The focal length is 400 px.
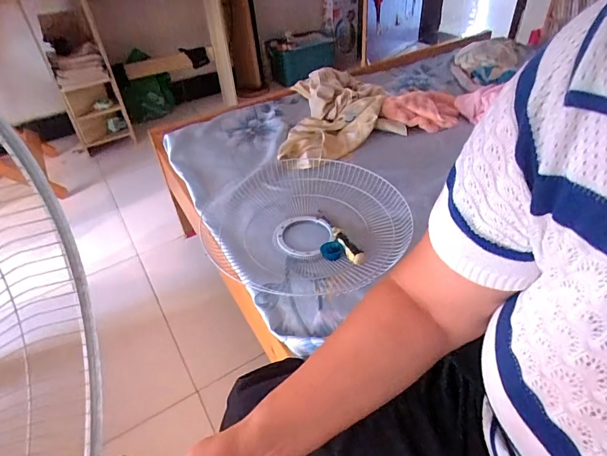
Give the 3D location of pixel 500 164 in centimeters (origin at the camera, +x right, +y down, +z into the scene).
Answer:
(12.1, -3.9, 24.5)

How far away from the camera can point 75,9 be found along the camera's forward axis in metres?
1.60

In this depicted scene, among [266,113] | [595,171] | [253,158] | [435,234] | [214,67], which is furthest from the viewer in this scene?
[214,67]

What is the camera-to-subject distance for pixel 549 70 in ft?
0.70

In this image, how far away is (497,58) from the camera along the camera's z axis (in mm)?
1363

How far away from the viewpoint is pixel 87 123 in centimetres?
176.5

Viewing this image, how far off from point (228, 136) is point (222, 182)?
0.26m

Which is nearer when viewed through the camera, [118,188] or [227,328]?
[227,328]

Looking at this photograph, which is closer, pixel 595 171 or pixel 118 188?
pixel 595 171

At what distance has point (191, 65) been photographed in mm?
1995

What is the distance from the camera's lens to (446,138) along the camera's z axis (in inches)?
44.28

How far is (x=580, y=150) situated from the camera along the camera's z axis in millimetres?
204

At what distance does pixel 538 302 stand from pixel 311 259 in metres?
0.56

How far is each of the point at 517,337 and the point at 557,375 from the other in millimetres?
38

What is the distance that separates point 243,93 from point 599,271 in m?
2.46

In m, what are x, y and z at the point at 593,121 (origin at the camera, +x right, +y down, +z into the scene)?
(0.144, -0.053, 0.197)

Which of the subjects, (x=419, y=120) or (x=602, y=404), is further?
(x=419, y=120)

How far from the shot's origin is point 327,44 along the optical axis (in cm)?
229.2

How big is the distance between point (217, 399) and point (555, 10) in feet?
7.17

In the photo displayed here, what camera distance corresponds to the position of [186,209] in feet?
3.67

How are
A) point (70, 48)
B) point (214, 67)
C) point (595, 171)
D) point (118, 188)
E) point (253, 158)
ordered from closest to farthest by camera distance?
point (595, 171), point (253, 158), point (118, 188), point (70, 48), point (214, 67)

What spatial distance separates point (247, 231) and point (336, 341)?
529 millimetres

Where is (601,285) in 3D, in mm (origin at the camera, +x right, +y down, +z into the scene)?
(159, 31, 213)
